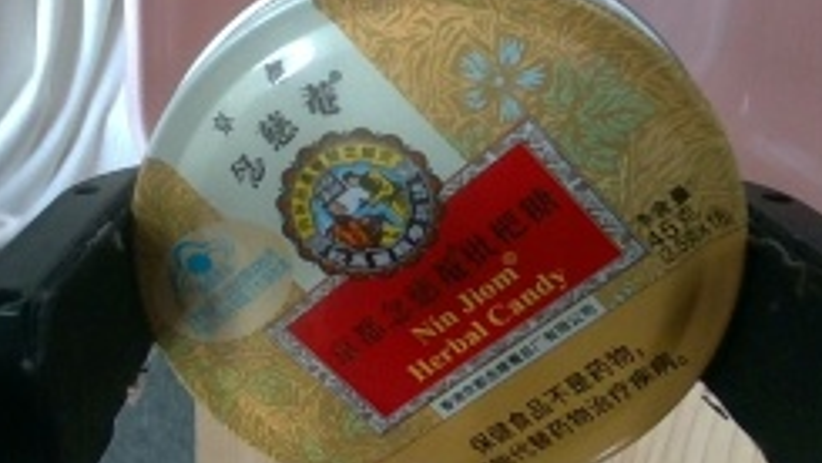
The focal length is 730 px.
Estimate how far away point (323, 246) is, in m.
0.08
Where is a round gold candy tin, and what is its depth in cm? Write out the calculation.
Location: (441, 206)
Edges: (135, 223), (743, 223)
Size in the image = 743 − 135 = 608 px
Physical size ≈ 6.8 cm
Distance from the camera = focal length × physical size ÷ size in the image = 730 × 6.8 ÷ 608 = 8.2 cm
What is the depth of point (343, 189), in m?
0.08
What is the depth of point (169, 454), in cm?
117.3
